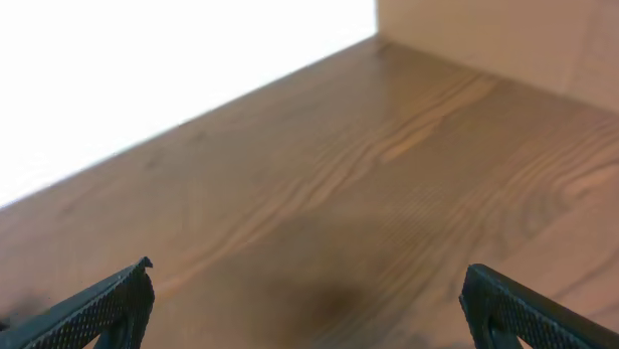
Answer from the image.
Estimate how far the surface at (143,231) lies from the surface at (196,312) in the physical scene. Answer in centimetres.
About 15.9 centimetres.
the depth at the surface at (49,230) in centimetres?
About 46.3 centimetres.
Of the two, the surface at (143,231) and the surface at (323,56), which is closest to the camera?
The surface at (143,231).
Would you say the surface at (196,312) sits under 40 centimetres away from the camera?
Yes.
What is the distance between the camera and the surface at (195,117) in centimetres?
About 62.7 centimetres.
